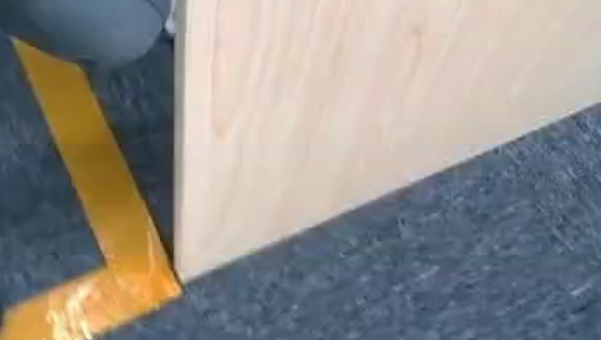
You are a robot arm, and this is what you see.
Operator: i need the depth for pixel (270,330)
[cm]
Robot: 78.1 cm.
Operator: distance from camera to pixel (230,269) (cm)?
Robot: 80.6 cm.
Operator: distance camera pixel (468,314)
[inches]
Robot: 32.7 in.
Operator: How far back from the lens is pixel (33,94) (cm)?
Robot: 87.7 cm.
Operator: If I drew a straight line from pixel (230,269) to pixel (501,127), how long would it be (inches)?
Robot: 13.6 in.
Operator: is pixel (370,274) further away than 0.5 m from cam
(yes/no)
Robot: Yes.
